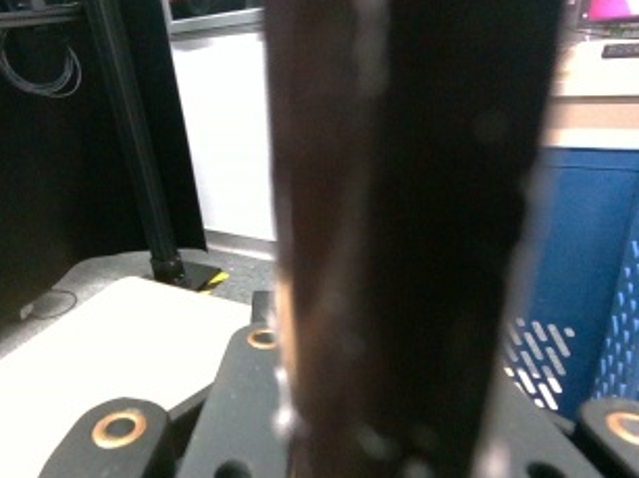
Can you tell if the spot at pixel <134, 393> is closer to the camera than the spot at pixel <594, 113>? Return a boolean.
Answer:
True
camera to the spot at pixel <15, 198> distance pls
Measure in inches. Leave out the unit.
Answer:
55.5
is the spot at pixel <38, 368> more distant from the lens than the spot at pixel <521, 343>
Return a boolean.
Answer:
True
